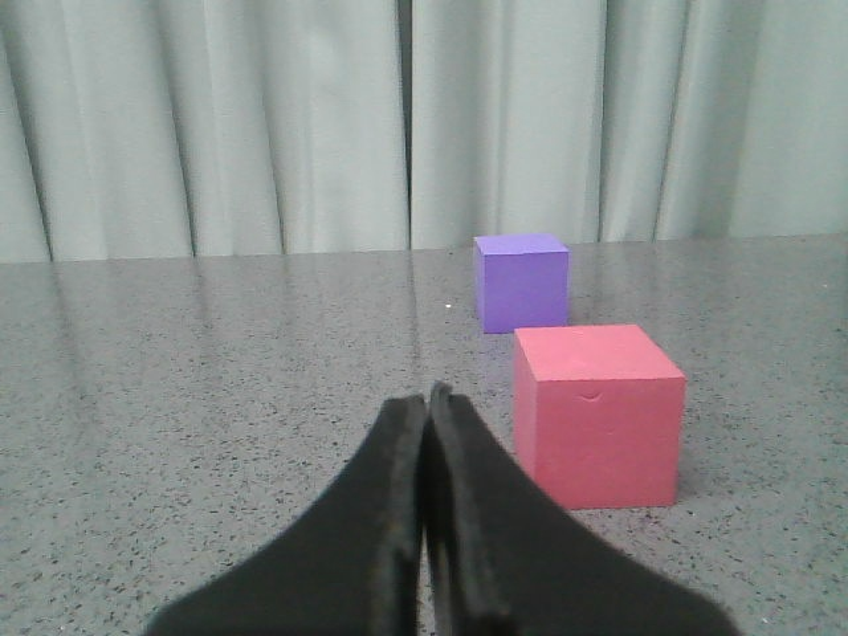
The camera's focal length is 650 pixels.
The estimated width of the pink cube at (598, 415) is 77 millimetres.
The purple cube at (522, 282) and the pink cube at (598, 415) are 207 millimetres apart.
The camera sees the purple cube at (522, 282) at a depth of 462 millimetres.
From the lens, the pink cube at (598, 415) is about 262 millimetres away.
